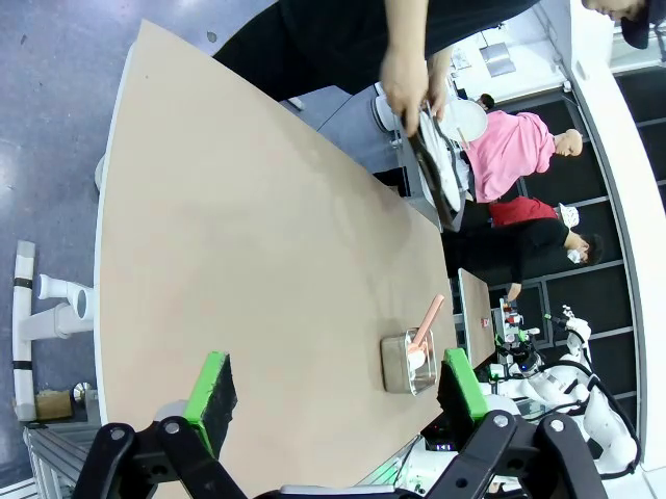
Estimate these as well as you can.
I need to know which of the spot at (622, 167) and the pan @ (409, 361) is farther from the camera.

The spot at (622, 167)

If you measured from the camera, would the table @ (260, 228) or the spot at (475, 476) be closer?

The spot at (475, 476)

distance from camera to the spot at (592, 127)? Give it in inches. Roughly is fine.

114 inches

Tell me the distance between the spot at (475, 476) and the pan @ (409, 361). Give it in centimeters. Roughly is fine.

60 centimeters

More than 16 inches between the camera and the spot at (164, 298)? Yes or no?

No

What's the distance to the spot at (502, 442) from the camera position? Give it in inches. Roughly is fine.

3 inches

